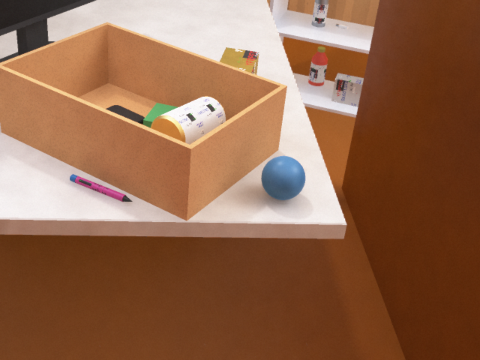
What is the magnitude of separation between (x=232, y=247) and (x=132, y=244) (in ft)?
0.911

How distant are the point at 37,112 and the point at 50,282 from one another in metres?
0.822

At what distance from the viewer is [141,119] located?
1.224 meters

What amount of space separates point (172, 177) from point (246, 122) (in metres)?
0.149

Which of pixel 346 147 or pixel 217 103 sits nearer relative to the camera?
pixel 217 103

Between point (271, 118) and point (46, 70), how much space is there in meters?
0.391

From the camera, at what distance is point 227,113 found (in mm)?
1219

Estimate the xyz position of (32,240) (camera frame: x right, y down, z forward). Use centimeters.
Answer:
(-56.7, 16.5, 194.3)

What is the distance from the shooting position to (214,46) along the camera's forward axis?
1.546 meters

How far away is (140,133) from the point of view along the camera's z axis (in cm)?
98.7

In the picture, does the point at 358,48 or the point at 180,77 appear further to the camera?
the point at 358,48

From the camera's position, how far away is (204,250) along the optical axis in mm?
1973

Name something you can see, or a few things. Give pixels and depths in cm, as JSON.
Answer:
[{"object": "ball", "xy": [283, 178], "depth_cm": 103.5}]

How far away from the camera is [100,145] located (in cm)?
104.7

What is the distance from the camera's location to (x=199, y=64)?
120.7 centimetres

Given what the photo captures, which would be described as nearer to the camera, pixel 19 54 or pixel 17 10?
pixel 17 10

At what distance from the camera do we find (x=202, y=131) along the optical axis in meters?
1.104

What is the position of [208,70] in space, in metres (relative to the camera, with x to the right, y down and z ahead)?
(-0.053, -0.186, 1.200)
